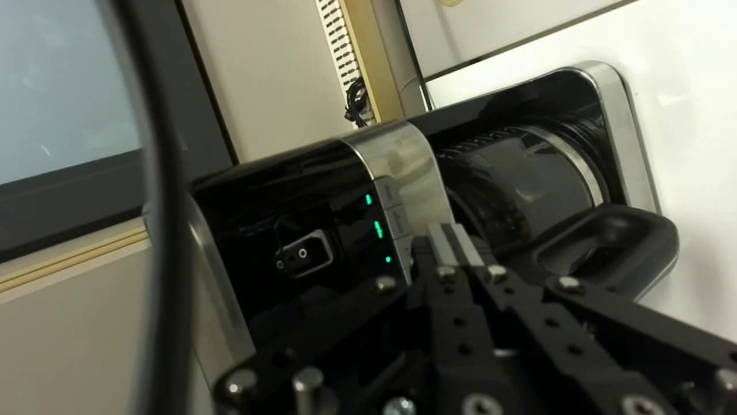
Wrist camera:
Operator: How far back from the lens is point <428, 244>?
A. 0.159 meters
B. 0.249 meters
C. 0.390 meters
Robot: A.
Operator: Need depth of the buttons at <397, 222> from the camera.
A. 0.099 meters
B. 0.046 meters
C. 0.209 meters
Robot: C.
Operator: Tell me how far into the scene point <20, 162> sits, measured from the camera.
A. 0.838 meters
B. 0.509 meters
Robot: B.
